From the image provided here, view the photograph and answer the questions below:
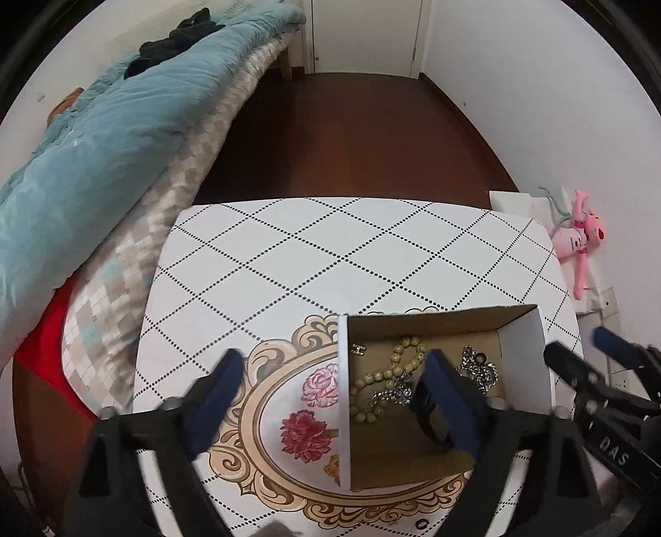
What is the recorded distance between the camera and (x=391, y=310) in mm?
239

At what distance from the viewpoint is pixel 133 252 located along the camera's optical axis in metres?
0.261

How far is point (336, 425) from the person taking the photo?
0.635 feet

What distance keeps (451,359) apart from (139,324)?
36.9cm

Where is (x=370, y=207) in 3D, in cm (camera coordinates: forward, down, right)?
(29.5, -8.8, 4.6)

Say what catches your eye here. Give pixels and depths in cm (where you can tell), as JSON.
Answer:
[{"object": "open cardboard box", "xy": [524, 351], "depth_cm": 17.8}, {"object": "floral medallion", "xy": [305, 413], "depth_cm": 19.8}, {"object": "teal quilt", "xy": [103, 136]}, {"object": "tan bead bracelet", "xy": [388, 371]}, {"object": "small silver charm", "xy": [359, 349], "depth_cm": 22.0}, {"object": "table", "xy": [330, 256], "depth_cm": 26.5}]

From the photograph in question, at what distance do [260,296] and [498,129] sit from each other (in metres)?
1.295

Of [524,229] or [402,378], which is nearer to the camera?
[402,378]

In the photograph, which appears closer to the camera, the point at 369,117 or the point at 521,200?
the point at 521,200

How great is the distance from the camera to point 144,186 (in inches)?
10.96

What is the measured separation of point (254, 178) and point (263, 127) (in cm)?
42.8

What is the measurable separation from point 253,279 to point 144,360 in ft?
0.512

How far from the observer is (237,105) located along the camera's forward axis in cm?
50.8

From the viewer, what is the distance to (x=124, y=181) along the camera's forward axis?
0.760 ft

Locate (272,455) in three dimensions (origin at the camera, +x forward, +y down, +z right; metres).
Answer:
(0.180, 0.153, -0.053)

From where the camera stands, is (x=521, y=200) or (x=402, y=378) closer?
(x=402, y=378)

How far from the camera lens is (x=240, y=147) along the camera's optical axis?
103.8 cm

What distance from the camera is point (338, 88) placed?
1.350 metres
